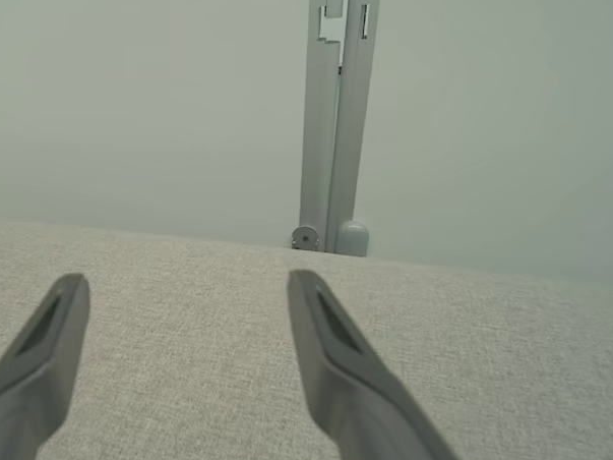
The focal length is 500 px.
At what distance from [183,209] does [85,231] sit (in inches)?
12.42

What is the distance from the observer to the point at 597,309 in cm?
33.5

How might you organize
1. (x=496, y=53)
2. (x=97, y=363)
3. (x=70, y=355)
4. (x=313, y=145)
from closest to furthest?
(x=70, y=355)
(x=97, y=363)
(x=496, y=53)
(x=313, y=145)

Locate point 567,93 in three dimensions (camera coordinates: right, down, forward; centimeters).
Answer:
(25.8, -13.9, 59.7)

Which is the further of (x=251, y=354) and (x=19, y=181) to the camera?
(x=19, y=181)

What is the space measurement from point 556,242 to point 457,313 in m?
0.406

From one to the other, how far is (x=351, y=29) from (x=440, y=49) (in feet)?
0.312

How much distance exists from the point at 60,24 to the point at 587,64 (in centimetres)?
59.0

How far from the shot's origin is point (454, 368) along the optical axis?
268 millimetres

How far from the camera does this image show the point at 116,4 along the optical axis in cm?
58.6

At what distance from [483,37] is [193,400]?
0.505 metres

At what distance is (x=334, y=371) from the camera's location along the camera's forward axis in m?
0.085

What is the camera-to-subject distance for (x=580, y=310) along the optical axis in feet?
1.094

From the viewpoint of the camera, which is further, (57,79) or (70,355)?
(57,79)

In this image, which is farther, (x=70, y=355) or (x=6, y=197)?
(x=6, y=197)

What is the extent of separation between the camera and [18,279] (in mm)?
305

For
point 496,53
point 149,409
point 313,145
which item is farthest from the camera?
point 313,145

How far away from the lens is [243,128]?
0.641 m

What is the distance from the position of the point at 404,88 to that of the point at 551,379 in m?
0.413

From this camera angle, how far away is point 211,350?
10.13 inches

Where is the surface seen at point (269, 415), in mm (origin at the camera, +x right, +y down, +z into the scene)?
(-16, 82, 223)

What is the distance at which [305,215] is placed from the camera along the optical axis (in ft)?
2.250

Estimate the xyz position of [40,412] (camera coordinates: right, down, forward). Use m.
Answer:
(-0.042, 0.030, 0.073)
